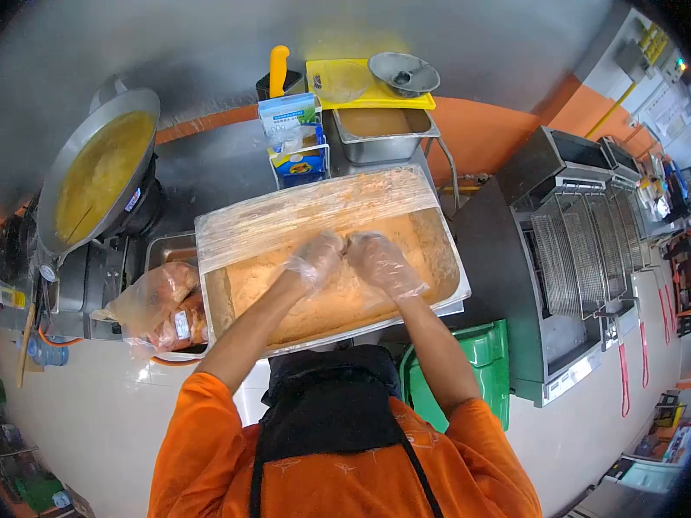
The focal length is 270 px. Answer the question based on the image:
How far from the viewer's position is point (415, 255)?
2.145 feet

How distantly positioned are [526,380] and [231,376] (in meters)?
0.835

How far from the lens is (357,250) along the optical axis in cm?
45.0

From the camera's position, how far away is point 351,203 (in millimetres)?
539

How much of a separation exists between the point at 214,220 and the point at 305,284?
0.929 ft

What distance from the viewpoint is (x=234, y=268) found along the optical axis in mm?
618

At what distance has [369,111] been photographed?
699 millimetres

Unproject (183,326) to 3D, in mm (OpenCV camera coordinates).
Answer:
(-373, 156, 514)

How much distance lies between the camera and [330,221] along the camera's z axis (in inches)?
20.60

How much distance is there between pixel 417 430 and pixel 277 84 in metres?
0.652

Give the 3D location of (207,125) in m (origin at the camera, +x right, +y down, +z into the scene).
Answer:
(-0.526, -0.521, 0.825)

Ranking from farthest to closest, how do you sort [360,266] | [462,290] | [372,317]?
[372,317] > [462,290] > [360,266]

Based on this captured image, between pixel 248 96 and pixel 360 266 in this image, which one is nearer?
pixel 360 266

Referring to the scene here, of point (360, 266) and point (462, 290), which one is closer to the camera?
point (360, 266)

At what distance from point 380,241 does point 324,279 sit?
0.359ft

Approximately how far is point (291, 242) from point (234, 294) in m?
0.218

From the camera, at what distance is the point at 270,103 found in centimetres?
46.4

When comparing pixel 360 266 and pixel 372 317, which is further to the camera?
pixel 372 317

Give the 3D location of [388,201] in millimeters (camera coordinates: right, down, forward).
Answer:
(91, -121, 543)

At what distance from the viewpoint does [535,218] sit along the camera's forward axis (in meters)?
0.638

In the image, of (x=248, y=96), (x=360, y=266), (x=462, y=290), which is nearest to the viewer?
(x=360, y=266)

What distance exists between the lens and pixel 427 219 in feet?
1.952

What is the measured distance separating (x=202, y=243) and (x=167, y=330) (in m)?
0.231
